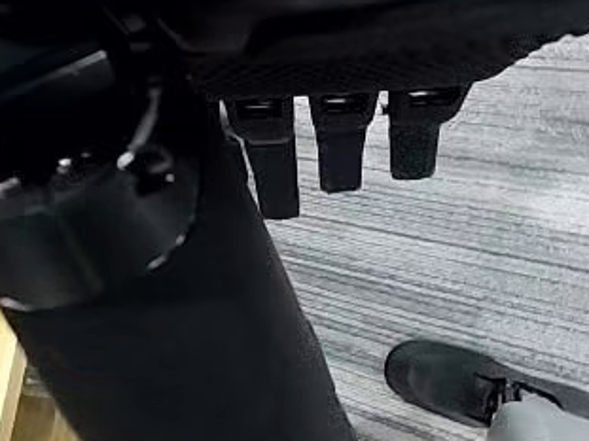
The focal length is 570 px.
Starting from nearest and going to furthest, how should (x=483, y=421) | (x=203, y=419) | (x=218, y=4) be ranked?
(x=218, y=4), (x=203, y=419), (x=483, y=421)

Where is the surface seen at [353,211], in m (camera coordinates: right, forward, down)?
(0.062, 0.619, -0.011)

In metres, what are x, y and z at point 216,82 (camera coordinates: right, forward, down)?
(-0.009, 0.066, -0.016)

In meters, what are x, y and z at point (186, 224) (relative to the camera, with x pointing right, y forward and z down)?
(-0.012, 0.063, 0.000)

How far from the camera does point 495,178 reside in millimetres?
577

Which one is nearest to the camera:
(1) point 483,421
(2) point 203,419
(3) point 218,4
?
(3) point 218,4

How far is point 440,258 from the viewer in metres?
0.585

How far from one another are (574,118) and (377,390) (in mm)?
329

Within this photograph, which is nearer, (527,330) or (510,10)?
(510,10)

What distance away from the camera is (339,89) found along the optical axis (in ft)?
0.233

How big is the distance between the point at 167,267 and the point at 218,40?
0.025 metres

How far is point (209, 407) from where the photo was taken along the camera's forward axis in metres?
0.072

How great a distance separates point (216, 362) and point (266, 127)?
6.3 centimetres

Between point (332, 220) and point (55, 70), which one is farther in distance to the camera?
point (332, 220)

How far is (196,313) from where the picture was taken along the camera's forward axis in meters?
0.066

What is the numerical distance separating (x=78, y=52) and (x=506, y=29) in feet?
0.139

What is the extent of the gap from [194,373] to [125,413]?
0.035 ft

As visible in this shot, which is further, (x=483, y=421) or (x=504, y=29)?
(x=483, y=421)

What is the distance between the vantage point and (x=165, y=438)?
0.238 ft

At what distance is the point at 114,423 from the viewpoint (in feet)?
0.235

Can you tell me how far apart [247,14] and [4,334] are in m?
0.408

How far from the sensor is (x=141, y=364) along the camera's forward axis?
0.067 meters

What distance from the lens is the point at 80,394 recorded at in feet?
0.229
